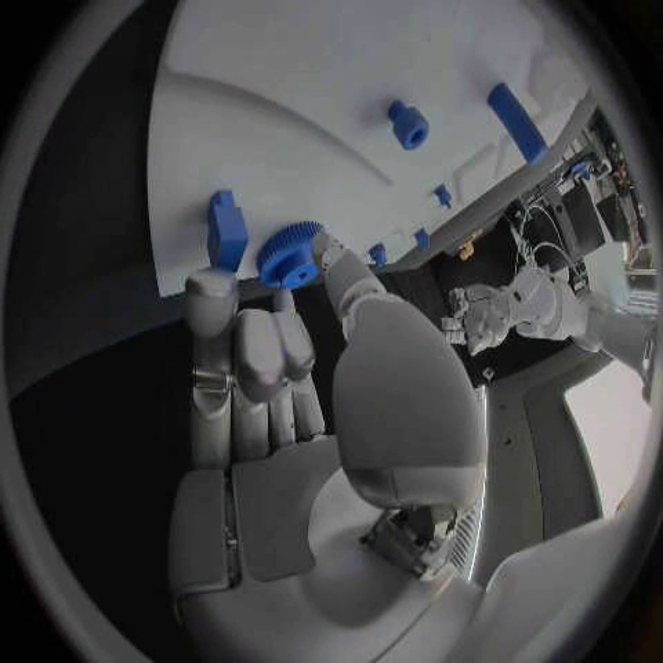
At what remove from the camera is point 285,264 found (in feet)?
0.46

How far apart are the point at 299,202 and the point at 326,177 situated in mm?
23

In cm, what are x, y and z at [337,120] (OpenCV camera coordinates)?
(0.6, -8.3, 7.0)

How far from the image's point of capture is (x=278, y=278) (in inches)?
5.90

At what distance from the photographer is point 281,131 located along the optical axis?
0.07 m

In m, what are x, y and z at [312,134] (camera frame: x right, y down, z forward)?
(-0.007, -0.078, 0.073)

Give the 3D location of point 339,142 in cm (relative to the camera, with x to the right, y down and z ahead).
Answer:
(0.7, -8.3, 8.3)

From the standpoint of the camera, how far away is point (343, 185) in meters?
0.12

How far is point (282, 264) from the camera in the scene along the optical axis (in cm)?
14.1

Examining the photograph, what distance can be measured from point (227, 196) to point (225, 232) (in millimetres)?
22

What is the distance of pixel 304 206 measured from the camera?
4.73 inches

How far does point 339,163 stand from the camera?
0.10 m

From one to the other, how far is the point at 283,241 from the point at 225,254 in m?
0.06

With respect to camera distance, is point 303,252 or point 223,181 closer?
point 223,181

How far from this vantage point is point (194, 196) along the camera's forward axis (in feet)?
0.23

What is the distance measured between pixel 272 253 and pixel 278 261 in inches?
0.41

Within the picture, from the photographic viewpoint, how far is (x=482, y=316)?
0.953 ft

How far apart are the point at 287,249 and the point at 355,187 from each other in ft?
0.20

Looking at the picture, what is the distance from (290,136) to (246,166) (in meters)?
0.03
